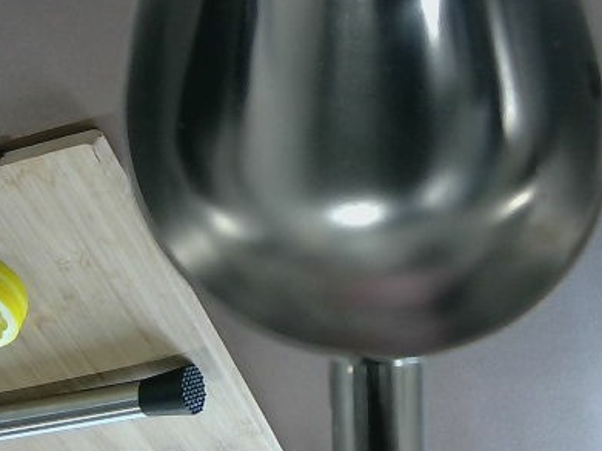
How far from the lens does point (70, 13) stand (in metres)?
0.348

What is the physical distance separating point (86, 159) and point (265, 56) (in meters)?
0.268

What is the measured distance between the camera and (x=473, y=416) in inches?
20.05

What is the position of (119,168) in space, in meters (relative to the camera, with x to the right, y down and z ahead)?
(-0.100, -0.031, 0.394)

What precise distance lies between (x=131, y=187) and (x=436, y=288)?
0.989 feet

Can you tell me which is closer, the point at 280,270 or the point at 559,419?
the point at 280,270

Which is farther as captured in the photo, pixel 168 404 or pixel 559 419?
pixel 559 419

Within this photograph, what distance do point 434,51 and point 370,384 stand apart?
6.4 cm

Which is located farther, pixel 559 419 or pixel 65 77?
pixel 559 419

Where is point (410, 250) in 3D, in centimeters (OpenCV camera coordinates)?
(1.9, 0.4, 12.2)

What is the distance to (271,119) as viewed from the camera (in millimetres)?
129

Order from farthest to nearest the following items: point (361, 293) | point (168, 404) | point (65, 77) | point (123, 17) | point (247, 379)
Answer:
1. point (247, 379)
2. point (168, 404)
3. point (65, 77)
4. point (123, 17)
5. point (361, 293)

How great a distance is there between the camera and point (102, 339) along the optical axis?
0.465 m

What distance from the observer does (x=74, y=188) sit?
0.393 metres

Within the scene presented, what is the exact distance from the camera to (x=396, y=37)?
0.441ft

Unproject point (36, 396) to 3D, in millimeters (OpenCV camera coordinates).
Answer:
(-185, 119, 503)

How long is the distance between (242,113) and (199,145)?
0.010m

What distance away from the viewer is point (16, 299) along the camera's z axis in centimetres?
43.2

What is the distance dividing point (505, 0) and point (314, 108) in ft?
0.214

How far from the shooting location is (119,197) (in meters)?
0.394

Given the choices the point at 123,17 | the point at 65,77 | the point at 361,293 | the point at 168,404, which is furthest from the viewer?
the point at 168,404

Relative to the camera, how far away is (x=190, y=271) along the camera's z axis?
0.133m

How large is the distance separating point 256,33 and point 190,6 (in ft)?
0.056
